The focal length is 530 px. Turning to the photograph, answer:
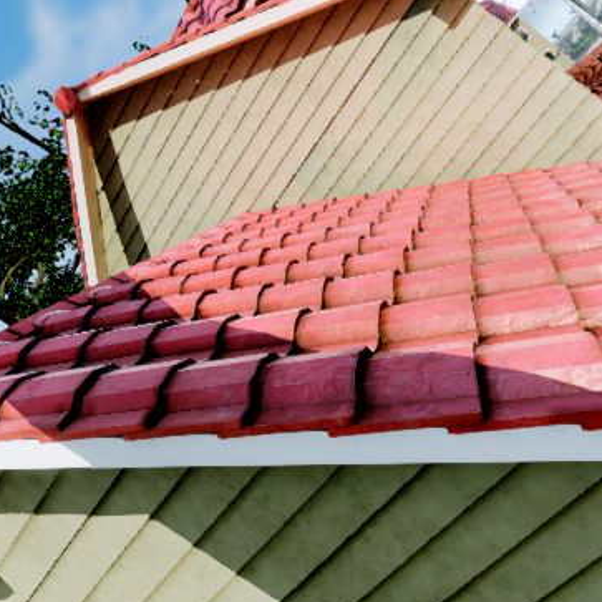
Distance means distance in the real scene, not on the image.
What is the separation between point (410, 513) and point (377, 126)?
5.27 m

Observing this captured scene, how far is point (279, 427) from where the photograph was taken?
6.46 feet

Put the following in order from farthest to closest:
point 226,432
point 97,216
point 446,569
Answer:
1. point 97,216
2. point 446,569
3. point 226,432

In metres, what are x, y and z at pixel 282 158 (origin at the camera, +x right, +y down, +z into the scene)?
(-0.23, -1.92, 7.02)

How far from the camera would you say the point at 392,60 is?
6190 millimetres

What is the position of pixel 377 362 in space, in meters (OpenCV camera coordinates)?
(0.30, 0.23, 2.06)

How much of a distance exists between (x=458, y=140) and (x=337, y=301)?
4.16 meters

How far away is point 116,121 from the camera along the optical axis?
7.54m

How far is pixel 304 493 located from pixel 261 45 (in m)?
5.85

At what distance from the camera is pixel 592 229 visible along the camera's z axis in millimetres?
3133

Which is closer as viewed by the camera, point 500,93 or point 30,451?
point 30,451

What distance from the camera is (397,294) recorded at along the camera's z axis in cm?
295

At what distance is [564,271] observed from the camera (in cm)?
267

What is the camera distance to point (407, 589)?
246cm

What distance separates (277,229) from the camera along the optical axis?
17.9ft

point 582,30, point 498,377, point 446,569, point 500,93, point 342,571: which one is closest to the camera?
point 498,377

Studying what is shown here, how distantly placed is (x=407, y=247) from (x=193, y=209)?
469 cm

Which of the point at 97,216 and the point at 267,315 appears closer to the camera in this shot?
the point at 267,315

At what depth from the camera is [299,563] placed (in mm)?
2584

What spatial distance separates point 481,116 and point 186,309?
15.0 ft

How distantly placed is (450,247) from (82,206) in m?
6.16

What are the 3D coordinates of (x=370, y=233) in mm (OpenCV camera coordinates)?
(617, -605, 4578)

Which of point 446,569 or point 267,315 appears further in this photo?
point 267,315
